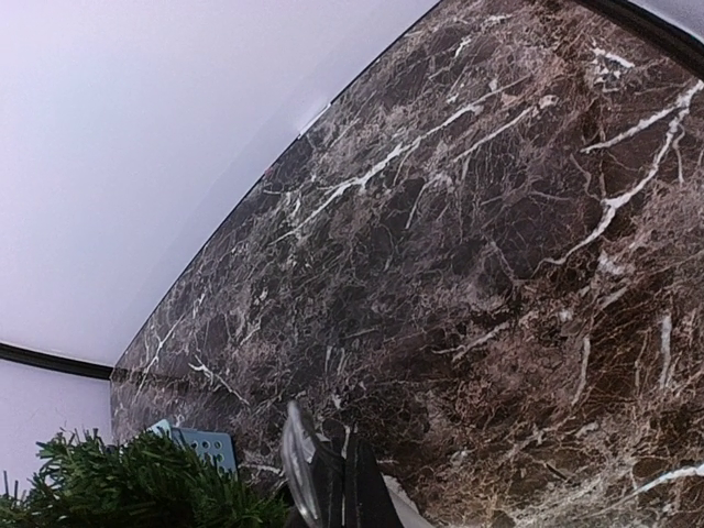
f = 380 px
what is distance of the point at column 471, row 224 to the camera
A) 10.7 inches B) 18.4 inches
A) 10.7 inches
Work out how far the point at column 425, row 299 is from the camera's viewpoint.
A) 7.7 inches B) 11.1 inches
B) 11.1 inches
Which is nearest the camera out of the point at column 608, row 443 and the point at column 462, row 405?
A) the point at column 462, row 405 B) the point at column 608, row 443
B) the point at column 608, row 443
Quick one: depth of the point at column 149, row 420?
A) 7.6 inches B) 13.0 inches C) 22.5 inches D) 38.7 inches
C) 22.5 inches
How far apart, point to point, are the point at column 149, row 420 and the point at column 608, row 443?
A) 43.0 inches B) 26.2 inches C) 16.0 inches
B) 26.2 inches
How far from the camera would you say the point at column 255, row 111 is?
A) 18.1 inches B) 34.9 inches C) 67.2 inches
A) 18.1 inches
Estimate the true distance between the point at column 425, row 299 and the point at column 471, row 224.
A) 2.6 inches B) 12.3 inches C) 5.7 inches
A) 2.6 inches
